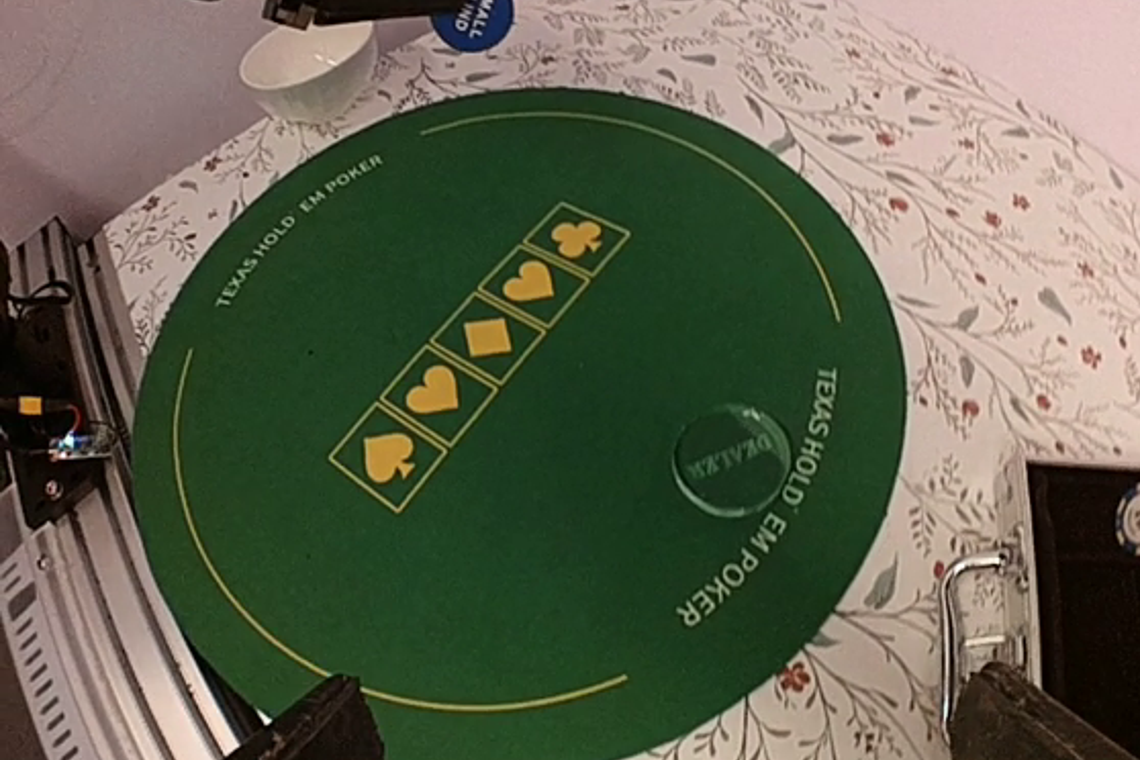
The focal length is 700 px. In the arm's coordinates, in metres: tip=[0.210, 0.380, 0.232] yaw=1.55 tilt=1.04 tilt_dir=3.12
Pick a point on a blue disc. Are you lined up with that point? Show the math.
Blue disc: at (472, 11)
Going straight down, the gripper lands at: (663, 757)
Gap right in the picture: about -0.097 m
Gap up in the picture: about 0.338 m
Picture right, in the arm's axes = (cos(yaw), sin(yaw)) = (cos(1.55), sin(1.55)) = (0.021, 1.000)
Picture up, in the arm's axes = (-sin(yaw), cos(yaw)) = (-1.000, 0.021)
Move = gap right * picture right + gap up * picture up = -0.097 * (0.021, 1.000) + 0.338 * (-1.000, 0.021) = (-0.340, -0.090) m
Goal = tip + move = (0.210, 0.380) + (-0.340, -0.090) = (-0.130, 0.290) m
Length of the move = sqrt((-0.340)^2 + (-0.090)^2) = 0.352 m
Lined up (within 0.02 m)? 0.352 >= 0.02, so no
